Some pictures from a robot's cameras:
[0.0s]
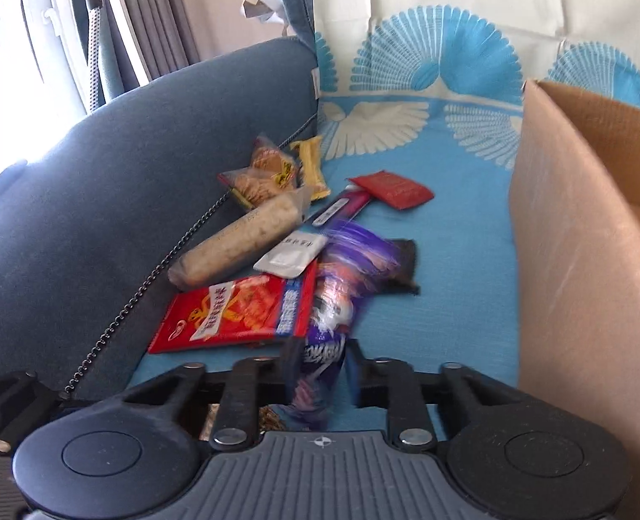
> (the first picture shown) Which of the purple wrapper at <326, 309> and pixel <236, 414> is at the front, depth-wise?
That's pixel <236, 414>.
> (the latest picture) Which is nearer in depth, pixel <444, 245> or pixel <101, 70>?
Going with pixel <444, 245>.
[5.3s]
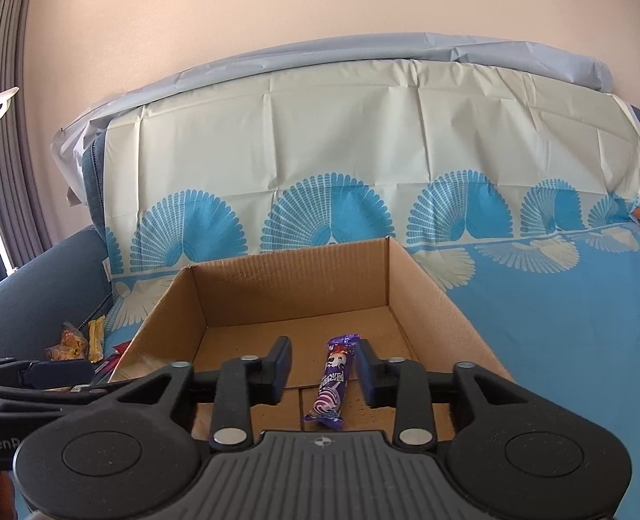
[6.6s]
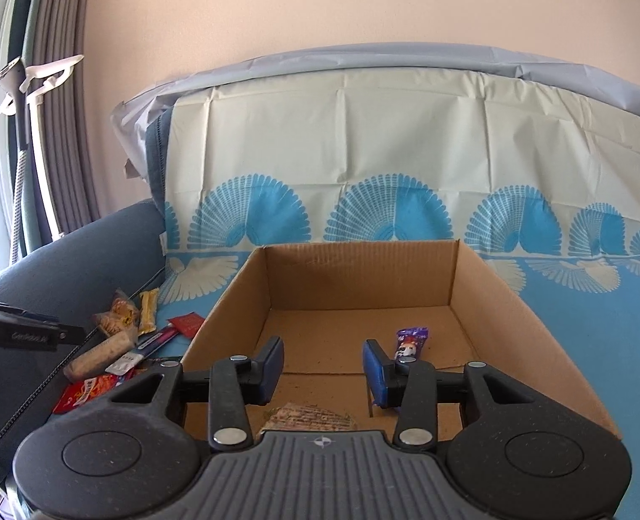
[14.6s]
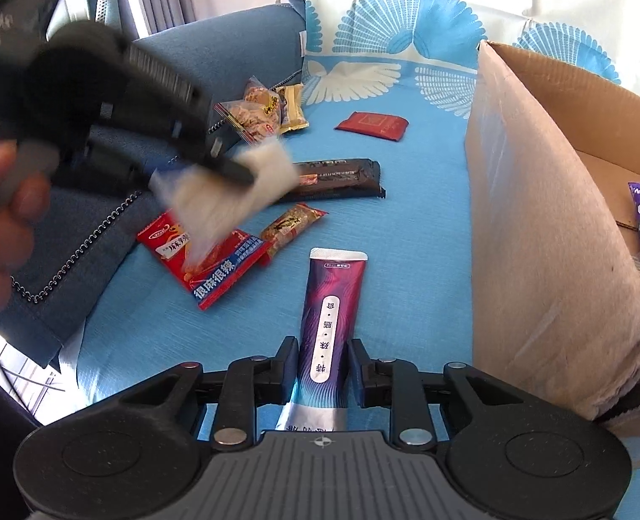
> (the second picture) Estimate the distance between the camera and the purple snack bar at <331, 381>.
11.5 inches from the camera.
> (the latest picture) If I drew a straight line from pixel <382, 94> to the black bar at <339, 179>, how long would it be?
It comes to 10.6 inches.
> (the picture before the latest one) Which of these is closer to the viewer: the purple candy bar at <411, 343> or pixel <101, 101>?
Looks like the purple candy bar at <411, 343>.
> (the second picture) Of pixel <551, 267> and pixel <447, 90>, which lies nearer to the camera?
It looks like pixel <551, 267> is nearer.
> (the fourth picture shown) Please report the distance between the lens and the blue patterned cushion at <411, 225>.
Approximately 9.6 inches.
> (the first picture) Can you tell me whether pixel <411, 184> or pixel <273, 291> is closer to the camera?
Pixel <273, 291>, by the look of it.
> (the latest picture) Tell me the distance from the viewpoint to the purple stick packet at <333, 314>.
Approximately 6.2 inches.
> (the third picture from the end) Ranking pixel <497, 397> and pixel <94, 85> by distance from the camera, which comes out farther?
Pixel <94, 85> is more distant.
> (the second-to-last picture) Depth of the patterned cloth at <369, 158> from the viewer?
I'd estimate 24.5 inches.
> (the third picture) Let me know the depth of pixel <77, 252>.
I'd say 16.2 inches.
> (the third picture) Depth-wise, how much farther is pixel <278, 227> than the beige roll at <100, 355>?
It's 11.5 inches deeper.
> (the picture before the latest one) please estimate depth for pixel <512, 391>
Roughly 2.7 inches from the viewpoint.
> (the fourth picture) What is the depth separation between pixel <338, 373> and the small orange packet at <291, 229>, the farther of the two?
Estimated 4.0 inches.
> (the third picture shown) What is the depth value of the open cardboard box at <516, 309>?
Around 10.1 inches.
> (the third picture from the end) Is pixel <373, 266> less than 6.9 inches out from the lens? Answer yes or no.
No.
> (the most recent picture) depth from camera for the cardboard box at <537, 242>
About 3.7 inches from the camera.
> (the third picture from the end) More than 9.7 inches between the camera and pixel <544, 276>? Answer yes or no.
Yes.
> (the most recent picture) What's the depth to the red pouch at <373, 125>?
That's 13.7 inches.
